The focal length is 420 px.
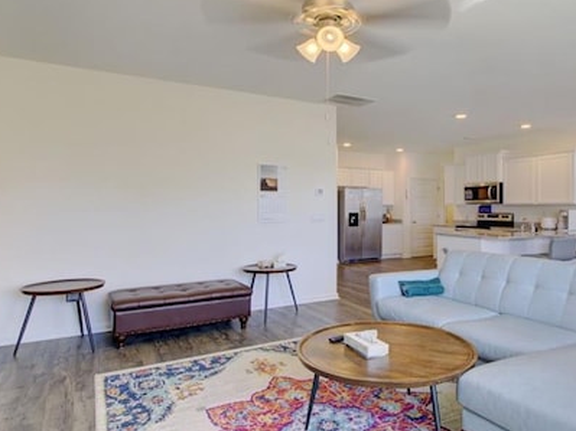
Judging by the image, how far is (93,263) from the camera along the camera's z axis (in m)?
4.36

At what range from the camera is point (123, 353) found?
371 centimetres

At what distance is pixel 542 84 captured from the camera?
4251 mm

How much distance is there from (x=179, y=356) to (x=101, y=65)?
9.07ft

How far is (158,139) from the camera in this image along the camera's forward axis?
4.61 meters

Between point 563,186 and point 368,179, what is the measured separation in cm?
429

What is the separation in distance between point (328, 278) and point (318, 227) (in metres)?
0.71

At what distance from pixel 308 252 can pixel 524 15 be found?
3.50 m

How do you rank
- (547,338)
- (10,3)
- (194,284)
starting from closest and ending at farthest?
(547,338), (10,3), (194,284)

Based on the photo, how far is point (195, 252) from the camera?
15.8ft

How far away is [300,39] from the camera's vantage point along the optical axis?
3410 mm

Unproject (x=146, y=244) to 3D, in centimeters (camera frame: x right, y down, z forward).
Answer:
(-146, 31, 457)

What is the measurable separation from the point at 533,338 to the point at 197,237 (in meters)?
3.48

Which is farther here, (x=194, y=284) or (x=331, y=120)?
(x=331, y=120)

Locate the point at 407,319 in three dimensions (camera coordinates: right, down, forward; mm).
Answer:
(909, 785, 3109)

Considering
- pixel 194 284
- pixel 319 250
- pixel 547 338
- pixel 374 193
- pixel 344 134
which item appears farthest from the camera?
pixel 374 193

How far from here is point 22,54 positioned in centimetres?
394

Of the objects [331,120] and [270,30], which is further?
[331,120]

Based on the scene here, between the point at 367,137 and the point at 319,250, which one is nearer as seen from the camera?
the point at 319,250

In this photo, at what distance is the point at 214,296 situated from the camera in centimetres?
417

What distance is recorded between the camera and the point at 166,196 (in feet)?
15.3

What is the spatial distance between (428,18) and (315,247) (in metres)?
3.22

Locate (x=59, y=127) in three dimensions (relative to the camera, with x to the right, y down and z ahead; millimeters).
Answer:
(-2134, -825, 4243)
